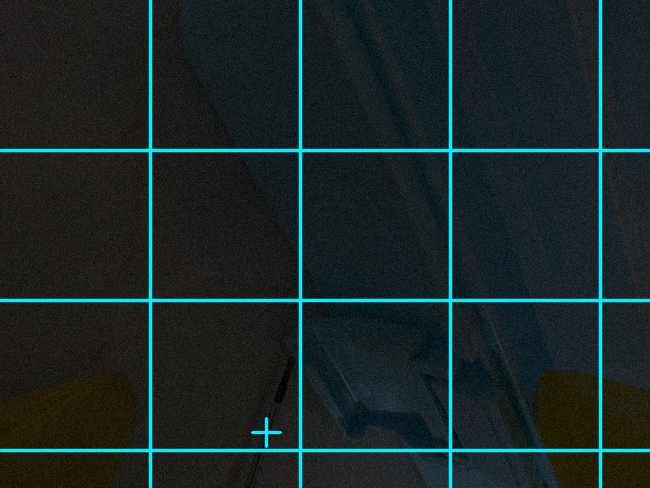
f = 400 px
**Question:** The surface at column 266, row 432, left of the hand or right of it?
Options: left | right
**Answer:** left

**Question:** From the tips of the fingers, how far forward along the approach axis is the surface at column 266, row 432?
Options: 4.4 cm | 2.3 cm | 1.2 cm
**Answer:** 2.3 cm

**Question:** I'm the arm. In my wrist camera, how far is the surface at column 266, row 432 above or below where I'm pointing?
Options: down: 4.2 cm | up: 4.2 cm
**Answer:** down: 4.2 cm

